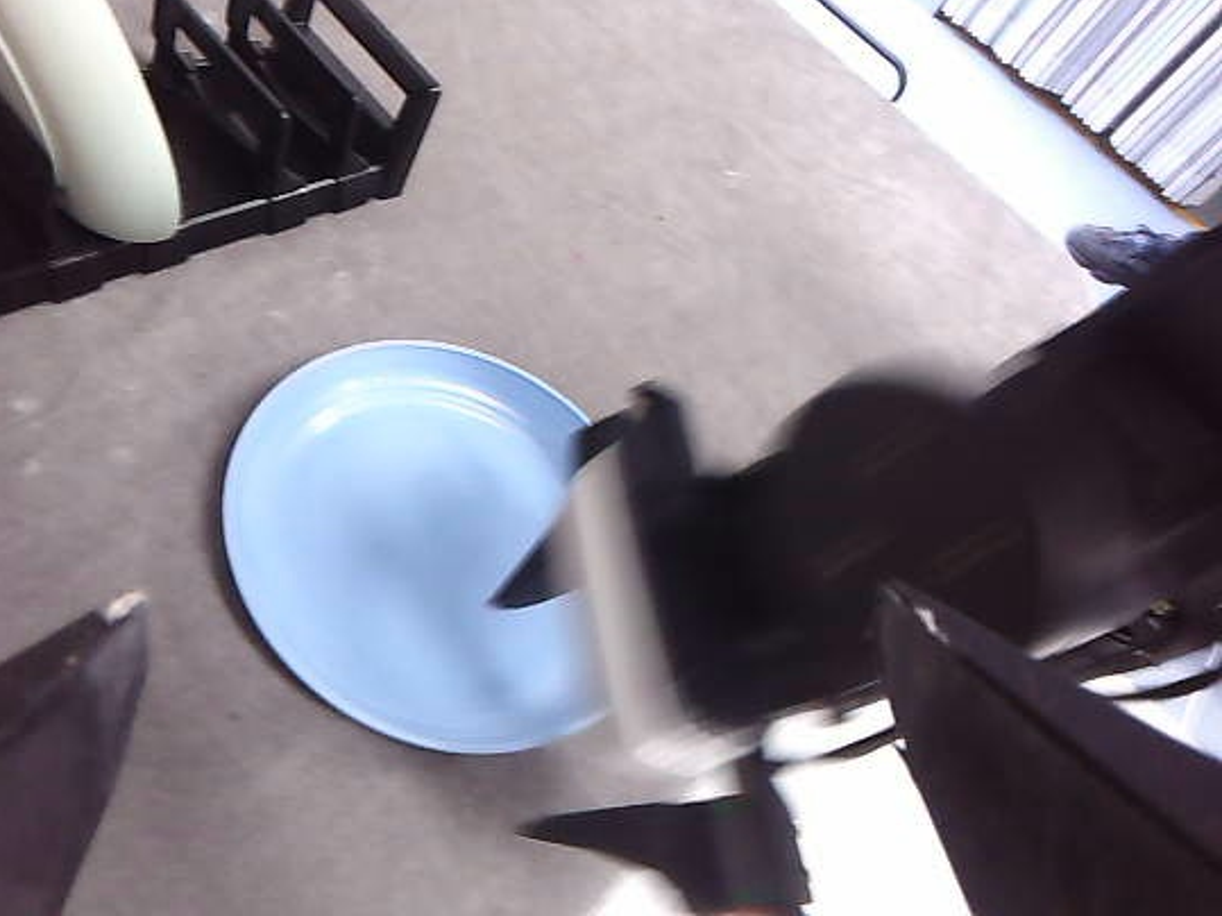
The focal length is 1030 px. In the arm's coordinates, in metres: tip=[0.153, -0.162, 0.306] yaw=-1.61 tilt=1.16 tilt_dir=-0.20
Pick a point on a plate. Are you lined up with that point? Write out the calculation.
Plate: at (372, 511)
Where the gripper would land if lowered vertically: below the picture
Gap right in the picture ≈ 0.031 m
Gap up in the picture ≈ 0.212 m
Picture right, in the arm's axes = (cos(yaw), sin(yaw)) = (cos(-1.61), sin(-1.61)) = (-0.039, -0.999)
Picture up, in the arm's axes = (-sin(yaw), cos(yaw)) = (0.999, -0.039)
Move = gap right * picture right + gap up * picture up = 0.031 * (-0.039, -0.999) + 0.212 * (0.999, -0.039) = (0.211, -0.039) m
New position = tip + move = (0.153, -0.162) + (0.211, -0.039) = (0.364, -0.201) m
Distance to move = sqrt(0.211^2 + (-0.039)^2) = 0.215 m
Lined up (within 0.02 m)? 0.215 >= 0.02, so no
